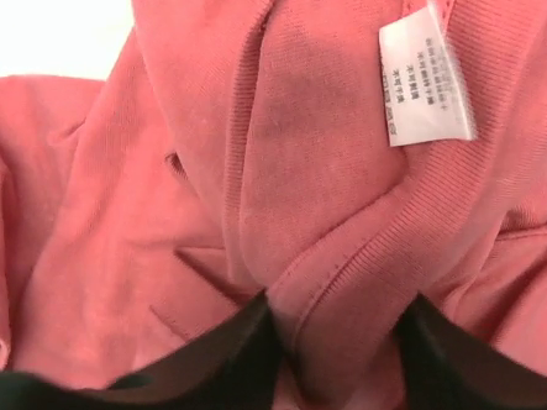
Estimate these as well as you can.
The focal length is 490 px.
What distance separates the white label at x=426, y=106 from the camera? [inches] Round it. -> 4
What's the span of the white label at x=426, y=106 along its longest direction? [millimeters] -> 25
